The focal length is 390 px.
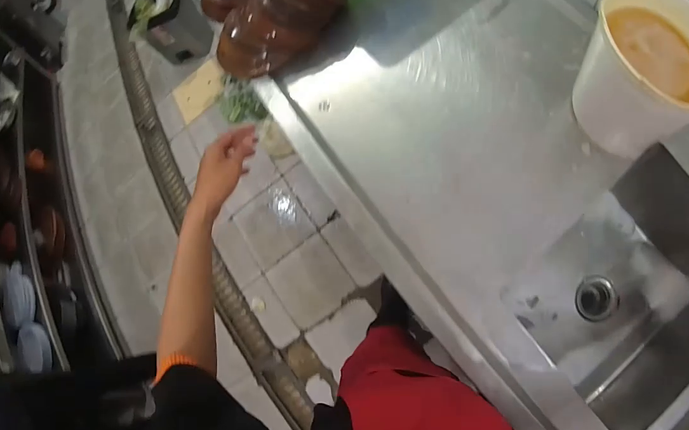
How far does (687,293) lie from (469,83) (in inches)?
29.93

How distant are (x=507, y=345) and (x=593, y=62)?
486mm

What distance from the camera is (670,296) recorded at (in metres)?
0.708

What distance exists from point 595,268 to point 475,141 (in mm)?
507

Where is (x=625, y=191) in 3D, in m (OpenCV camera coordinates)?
(0.717, -0.048, 0.818)

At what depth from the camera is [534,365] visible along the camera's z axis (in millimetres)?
540

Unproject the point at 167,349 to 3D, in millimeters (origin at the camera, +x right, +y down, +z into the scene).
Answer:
(-212, 158, 407)

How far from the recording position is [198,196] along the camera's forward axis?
485mm

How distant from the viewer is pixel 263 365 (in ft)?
5.047

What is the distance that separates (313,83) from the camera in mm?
774

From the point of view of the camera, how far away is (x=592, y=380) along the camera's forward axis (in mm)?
730

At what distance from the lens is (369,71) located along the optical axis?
2.492 ft

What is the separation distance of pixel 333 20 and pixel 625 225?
880 millimetres

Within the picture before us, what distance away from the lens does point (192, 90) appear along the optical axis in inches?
75.79

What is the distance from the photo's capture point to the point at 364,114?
2.383 ft

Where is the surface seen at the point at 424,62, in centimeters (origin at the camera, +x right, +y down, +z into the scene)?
(15.4, -30.6, 72.8)
